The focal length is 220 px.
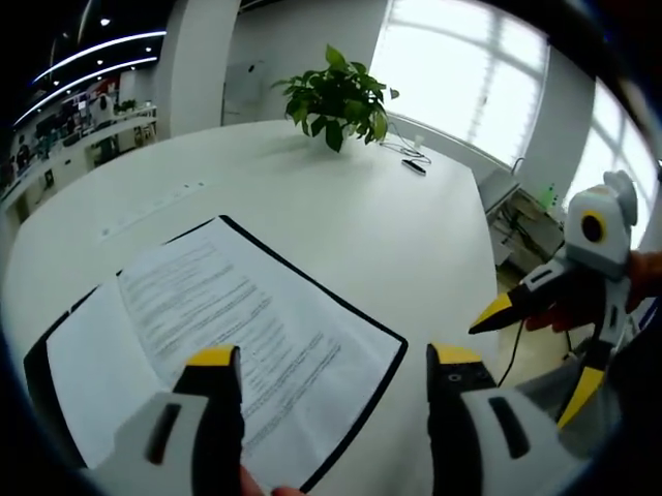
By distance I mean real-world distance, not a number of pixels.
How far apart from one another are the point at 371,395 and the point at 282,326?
0.105 m

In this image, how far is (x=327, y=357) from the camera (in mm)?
177

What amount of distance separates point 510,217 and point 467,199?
1622mm

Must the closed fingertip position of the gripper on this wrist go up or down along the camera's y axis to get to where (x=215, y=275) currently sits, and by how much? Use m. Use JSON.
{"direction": "up", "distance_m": 0.028}

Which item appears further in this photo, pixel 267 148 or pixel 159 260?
pixel 267 148

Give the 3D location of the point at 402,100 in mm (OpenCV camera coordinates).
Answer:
(704, -1507, 1775)

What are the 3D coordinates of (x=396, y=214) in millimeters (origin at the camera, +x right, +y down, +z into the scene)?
(130, -70, 435)

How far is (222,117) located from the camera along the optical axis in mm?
2636

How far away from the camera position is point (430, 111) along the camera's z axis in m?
1.705

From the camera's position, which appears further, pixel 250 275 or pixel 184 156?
pixel 184 156

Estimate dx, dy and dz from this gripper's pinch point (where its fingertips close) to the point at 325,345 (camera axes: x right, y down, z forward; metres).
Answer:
(-0.011, 0.031, 0.071)

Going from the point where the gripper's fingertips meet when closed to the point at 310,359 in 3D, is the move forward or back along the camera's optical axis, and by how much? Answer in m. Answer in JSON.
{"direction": "forward", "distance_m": 0.058}

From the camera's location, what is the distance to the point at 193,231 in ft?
0.873

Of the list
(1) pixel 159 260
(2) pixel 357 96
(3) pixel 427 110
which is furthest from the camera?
(3) pixel 427 110

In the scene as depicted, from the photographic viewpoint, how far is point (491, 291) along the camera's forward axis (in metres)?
0.307

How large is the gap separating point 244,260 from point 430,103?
7.513 feet

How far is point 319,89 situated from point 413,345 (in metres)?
0.725

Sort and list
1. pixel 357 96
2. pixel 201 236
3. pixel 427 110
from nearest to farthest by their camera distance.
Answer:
1. pixel 201 236
2. pixel 357 96
3. pixel 427 110

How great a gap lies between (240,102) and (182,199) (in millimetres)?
3115

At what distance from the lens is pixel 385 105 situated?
1890mm

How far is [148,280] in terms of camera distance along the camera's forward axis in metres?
0.184

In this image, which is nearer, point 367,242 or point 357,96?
point 367,242

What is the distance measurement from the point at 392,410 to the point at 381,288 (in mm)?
152

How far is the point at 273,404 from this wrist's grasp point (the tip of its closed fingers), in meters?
0.084

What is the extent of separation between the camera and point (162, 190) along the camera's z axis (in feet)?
1.132

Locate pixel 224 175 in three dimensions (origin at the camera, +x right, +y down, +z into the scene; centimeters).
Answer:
(-24.8, -16.7, 43.3)

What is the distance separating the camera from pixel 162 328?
0.502 ft
